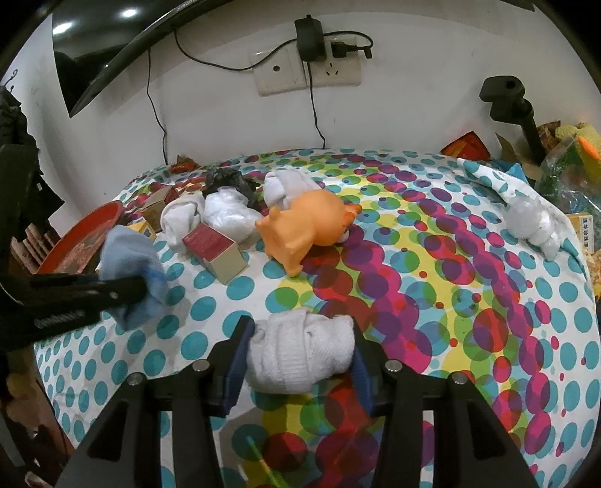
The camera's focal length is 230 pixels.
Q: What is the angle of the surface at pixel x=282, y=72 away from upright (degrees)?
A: 0
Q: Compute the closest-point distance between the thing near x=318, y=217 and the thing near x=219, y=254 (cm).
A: 2
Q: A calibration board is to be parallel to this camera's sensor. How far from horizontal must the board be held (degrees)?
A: 49
